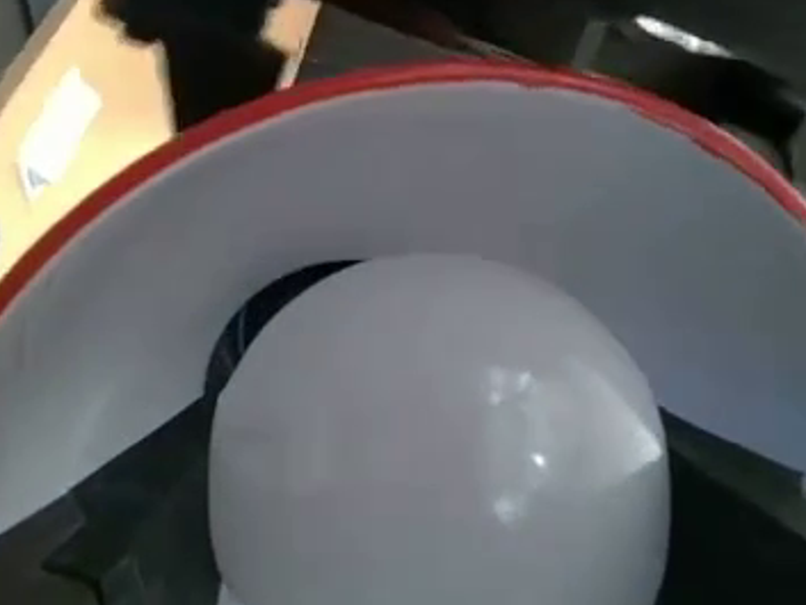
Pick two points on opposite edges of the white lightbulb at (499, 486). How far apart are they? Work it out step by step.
Physical size ≈ 5.0 cm
Endpoints: (208, 486), (667, 486)
Apparent size = 667 - 208 = 459 px
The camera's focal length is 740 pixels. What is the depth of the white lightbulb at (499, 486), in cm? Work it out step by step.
Distance = focal length × physical size / apparent size = 740 × 5.0 / 459 = 8.1 cm
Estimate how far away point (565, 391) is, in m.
0.08
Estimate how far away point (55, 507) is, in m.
0.07
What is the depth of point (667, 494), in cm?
8.0
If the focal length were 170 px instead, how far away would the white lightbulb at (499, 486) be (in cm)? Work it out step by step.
Distance = focal length × physical size / apparent size = 170 × 5.0 / 459 = 1.9 cm
